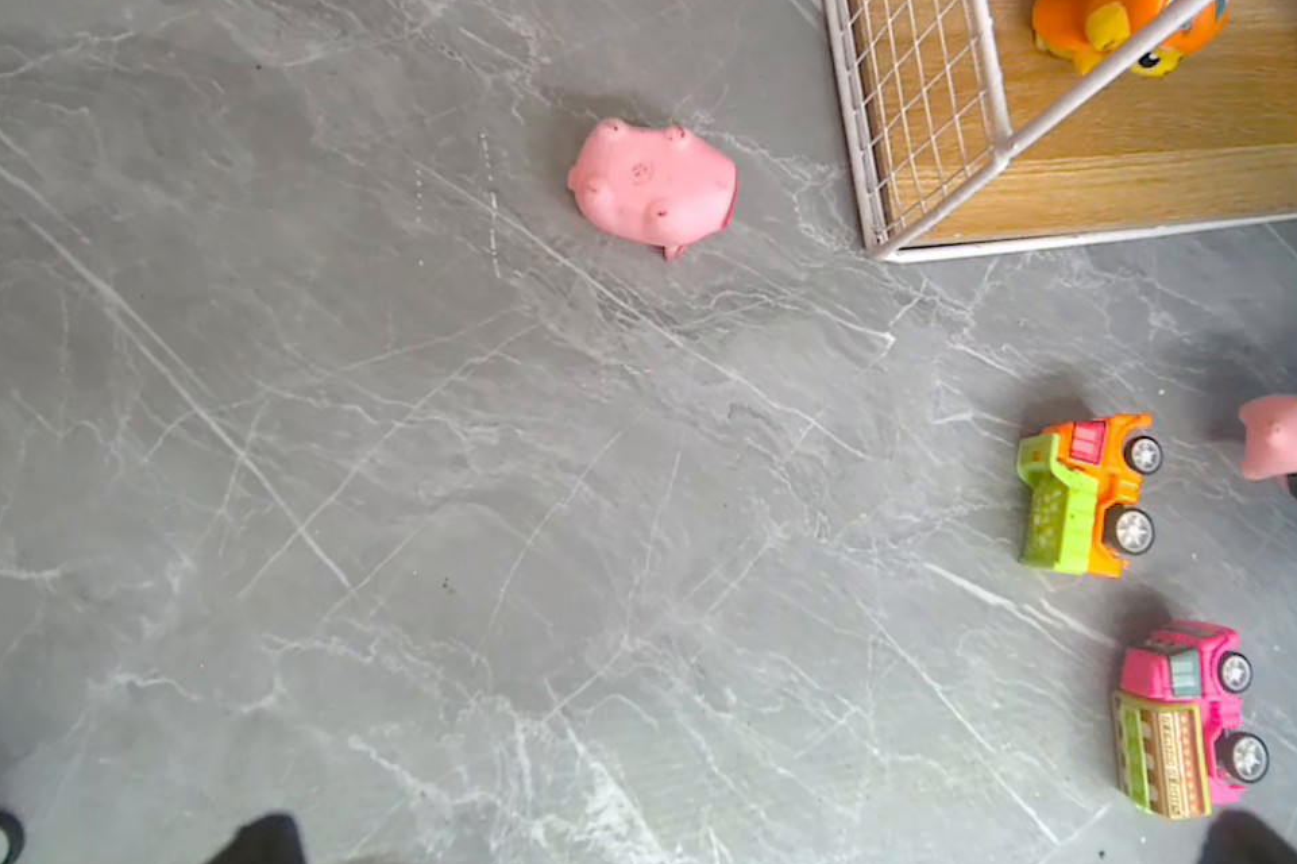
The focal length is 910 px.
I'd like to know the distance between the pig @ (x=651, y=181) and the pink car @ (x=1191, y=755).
8.6 inches.
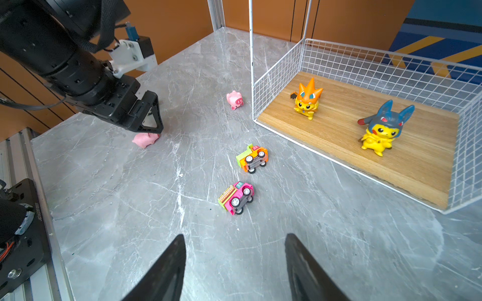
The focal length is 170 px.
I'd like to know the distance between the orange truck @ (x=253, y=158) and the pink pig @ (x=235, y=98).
5.9 inches.
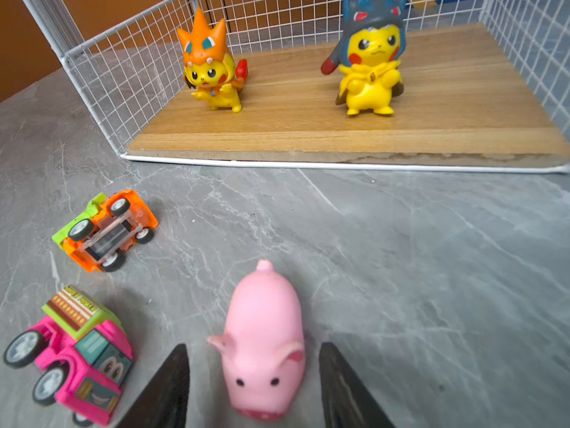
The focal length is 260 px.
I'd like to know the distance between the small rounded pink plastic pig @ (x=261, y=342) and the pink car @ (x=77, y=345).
2.9 inches.
